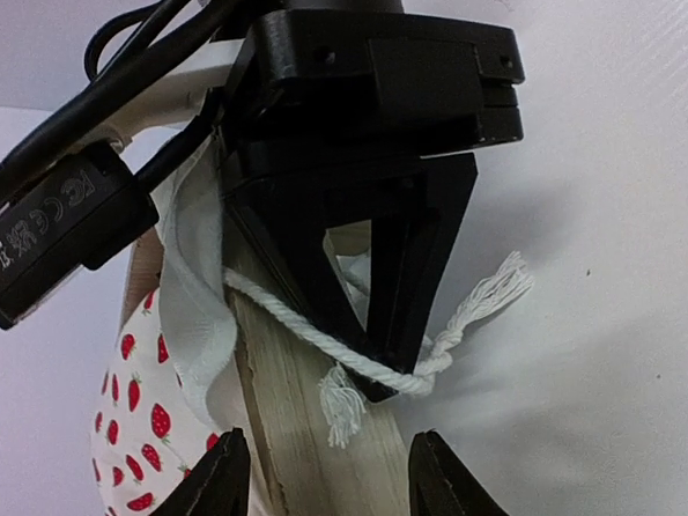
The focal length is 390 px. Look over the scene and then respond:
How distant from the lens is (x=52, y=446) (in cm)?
39.0

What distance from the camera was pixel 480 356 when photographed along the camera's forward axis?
0.192 m

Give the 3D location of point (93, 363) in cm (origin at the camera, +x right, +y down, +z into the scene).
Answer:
(-36.2, 15.5, 47.6)

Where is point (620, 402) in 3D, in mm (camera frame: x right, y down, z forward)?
(116, 61, 130)

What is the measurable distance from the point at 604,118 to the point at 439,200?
104 millimetres

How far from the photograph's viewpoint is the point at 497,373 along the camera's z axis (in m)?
0.183

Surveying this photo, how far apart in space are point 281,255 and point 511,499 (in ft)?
0.577

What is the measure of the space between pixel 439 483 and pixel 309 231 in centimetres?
6.5

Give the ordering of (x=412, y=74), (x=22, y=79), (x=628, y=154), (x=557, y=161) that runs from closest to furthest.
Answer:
(x=412, y=74)
(x=628, y=154)
(x=557, y=161)
(x=22, y=79)

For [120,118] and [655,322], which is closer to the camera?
[120,118]

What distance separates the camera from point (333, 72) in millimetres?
64

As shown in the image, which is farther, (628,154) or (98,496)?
(98,496)

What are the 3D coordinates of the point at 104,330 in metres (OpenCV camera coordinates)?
(-0.356, 0.110, 0.507)

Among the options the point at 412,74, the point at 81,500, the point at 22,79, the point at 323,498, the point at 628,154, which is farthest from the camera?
the point at 22,79

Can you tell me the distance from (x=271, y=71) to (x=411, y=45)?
0.028 metres

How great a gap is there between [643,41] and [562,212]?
0.090 meters

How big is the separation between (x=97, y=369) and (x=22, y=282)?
0.518 metres

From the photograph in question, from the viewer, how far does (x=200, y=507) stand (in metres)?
0.062

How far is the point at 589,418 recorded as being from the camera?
0.140 meters

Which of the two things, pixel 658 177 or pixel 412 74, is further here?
pixel 658 177

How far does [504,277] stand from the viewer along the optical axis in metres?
0.181

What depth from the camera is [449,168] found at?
0.105 metres

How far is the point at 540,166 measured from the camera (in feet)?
0.551
